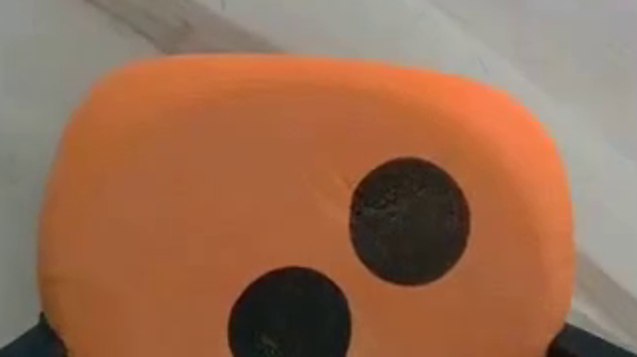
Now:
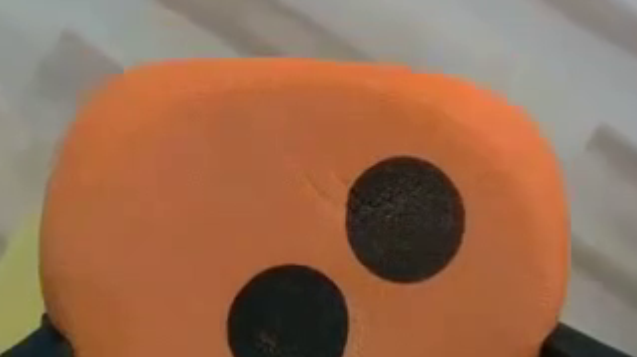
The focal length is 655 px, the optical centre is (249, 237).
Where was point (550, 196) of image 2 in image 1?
moved
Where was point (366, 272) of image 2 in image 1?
moved
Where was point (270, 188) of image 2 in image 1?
moved
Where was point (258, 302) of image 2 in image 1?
moved
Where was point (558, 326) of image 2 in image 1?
on the gripper
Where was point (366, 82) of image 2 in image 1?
moved
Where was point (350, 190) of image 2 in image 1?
moved
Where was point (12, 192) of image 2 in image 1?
out of view
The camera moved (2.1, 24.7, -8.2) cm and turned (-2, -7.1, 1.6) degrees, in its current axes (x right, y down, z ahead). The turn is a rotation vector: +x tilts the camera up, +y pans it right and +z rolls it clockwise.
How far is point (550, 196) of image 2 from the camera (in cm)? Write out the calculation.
Match in image 1: it moved, so can't triangulate
Depth by eye: about 9.1 cm
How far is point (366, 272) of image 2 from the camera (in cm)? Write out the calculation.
Match in image 1: it moved, so can't triangulate
Depth by eye: about 9.0 cm
